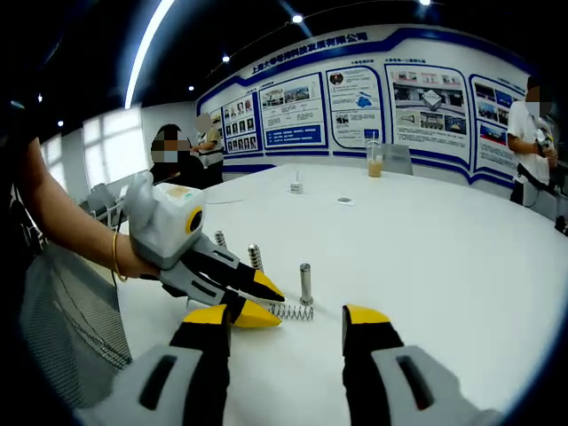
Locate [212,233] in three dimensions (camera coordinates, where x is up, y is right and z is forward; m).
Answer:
(-0.034, -0.174, 0.411)

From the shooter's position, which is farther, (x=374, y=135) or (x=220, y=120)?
(x=220, y=120)

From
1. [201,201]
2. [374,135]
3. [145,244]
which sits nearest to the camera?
[145,244]

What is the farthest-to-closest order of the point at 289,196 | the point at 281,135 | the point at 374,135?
1. the point at 281,135
2. the point at 374,135
3. the point at 289,196

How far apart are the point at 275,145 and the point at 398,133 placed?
6.160ft

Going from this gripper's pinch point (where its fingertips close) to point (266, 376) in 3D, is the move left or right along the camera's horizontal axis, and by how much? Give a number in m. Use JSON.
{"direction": "left", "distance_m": 0.023}

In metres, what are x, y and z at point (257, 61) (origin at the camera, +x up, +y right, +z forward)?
(2.689, -0.500, 2.307)

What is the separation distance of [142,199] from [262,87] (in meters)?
3.232

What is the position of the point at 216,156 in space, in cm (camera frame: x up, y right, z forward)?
(90.4, -100.8, 244.6)

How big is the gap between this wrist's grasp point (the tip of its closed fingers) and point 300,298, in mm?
104

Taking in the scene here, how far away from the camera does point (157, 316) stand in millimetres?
187

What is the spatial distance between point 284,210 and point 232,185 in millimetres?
469

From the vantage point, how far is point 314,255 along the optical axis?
1.010 ft

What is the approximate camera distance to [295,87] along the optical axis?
216.7cm

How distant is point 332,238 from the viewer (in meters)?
0.350

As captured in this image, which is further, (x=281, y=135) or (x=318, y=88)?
(x=281, y=135)

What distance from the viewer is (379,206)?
0.479m

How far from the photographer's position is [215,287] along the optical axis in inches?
6.40

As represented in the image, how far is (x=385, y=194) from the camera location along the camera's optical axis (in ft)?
1.846

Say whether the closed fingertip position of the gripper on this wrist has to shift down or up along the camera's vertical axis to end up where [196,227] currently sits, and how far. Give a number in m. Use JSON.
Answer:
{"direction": "up", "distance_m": 0.054}

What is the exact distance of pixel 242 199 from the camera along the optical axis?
64.3cm

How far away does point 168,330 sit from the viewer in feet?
0.556

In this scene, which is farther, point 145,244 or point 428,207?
point 428,207

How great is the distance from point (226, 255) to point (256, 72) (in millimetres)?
3394

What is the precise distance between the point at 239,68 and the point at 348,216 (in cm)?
372.3

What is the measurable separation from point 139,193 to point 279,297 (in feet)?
0.591

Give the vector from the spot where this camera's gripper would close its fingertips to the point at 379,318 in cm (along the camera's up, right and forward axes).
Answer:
(1.5, 3.9, -5.4)
